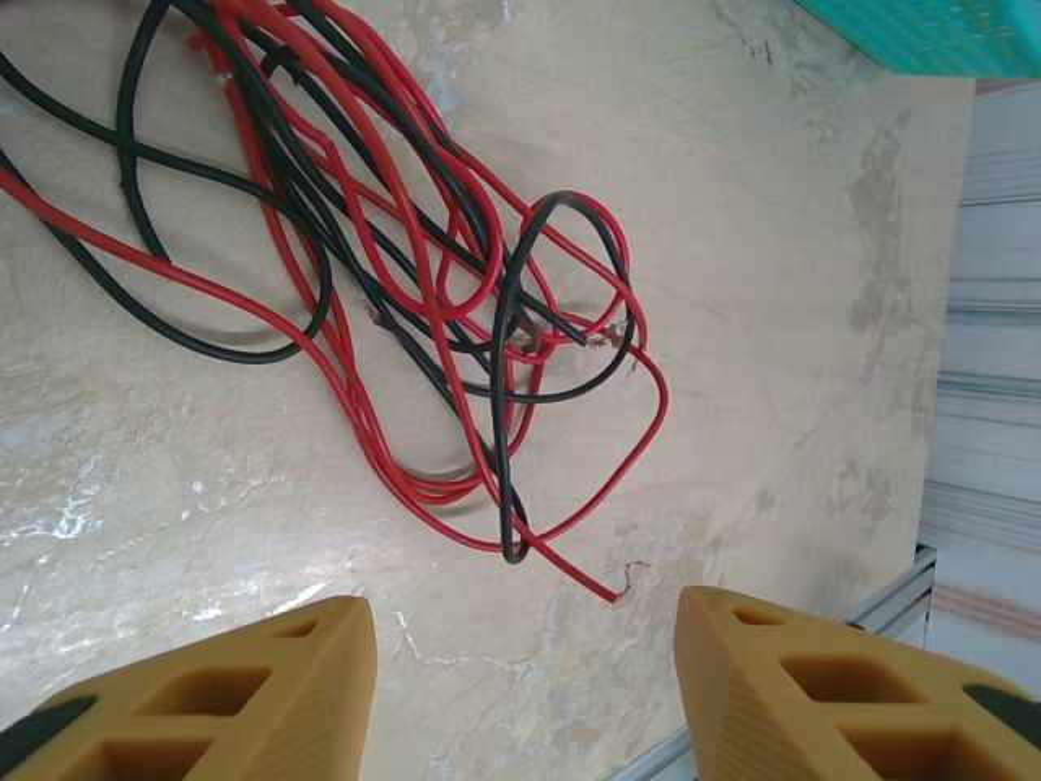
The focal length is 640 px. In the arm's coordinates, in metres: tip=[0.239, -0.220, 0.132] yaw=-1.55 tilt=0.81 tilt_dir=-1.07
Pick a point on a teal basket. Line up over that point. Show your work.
Teal basket: at (981, 39)
Going straight down, the gripper lands at: (238, 470)
Error right in the picture ≈ 0.337 m
Error up in the picture ≈ 0.181 m
Picture right, in the arm's axes = (cos(yaw), sin(yaw)) = (cos(-1.55), sin(-1.55)) = (0.021, -1.000)
Picture up, in the arm's axes = (-sin(yaw), cos(yaw)) = (1.000, 0.021)
Move = error right * picture right + error up * picture up = 0.337 * (0.021, -1.000) + 0.181 * (1.000, 0.021) = (0.188, -0.333) m
Target = tip + move = (0.239, -0.220) + (0.188, -0.333) = (0.427, -0.553) m
Length of the move = sqrt(0.188^2 + (-0.333)^2) = 0.382 m
Lined up before moving (within 0.02 m)? 0.382 >= 0.02, so no
